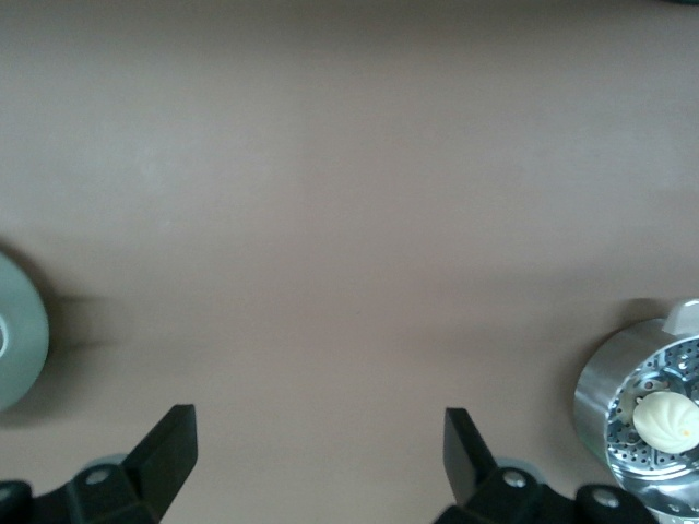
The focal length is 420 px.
Locate a white bun and estimate the distance from the camera (centimeters). Don't guess: give "NOT_FOUND" if it isn't shown.
(666,420), 54.7 cm
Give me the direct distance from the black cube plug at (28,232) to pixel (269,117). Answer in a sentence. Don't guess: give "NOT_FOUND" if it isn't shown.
NOT_FOUND
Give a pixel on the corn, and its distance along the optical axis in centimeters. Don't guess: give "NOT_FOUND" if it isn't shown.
NOT_FOUND
